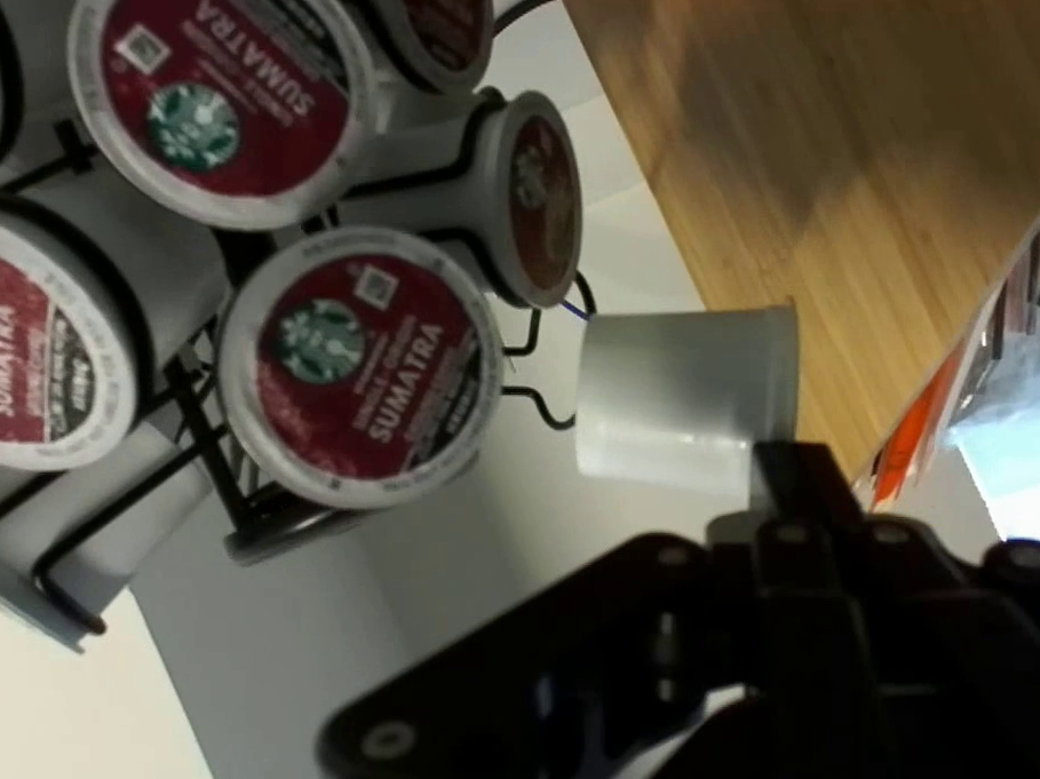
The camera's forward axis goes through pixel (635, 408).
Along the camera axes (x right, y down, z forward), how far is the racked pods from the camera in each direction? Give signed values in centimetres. (-5.0, -0.8, 15.1)
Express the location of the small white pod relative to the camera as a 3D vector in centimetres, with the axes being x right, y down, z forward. (0.9, -0.3, 17.7)
